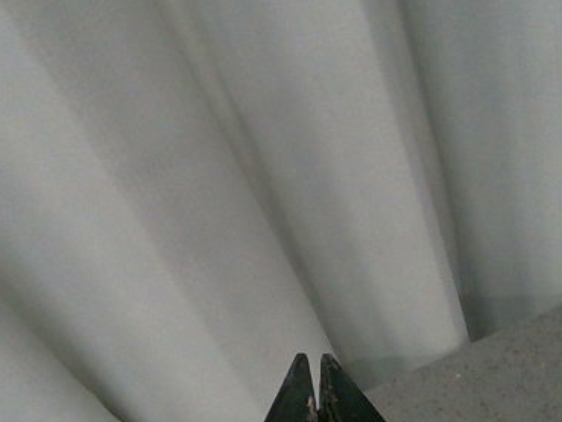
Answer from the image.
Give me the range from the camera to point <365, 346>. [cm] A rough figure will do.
53 cm
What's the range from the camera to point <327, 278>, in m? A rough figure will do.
0.48 m
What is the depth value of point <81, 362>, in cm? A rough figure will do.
43 cm
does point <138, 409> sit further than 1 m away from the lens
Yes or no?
no
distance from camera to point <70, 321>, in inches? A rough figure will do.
16 in
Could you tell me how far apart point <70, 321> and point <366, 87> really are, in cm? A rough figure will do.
25 cm
